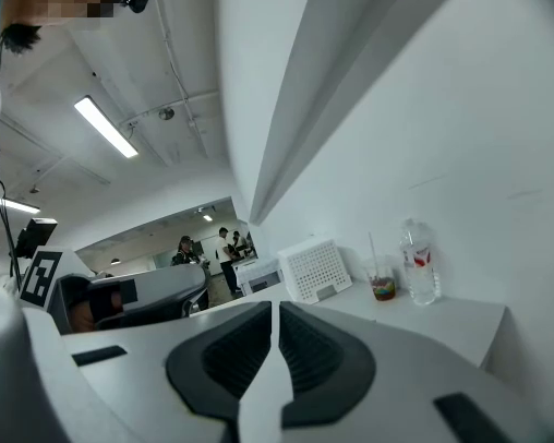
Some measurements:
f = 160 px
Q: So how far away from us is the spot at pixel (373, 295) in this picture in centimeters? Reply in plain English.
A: Roughly 49.1 cm.
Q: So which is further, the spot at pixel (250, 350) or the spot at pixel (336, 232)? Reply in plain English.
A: The spot at pixel (336, 232), by depth.
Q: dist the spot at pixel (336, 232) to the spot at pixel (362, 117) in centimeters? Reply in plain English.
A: Somewhere around 49.4 cm.
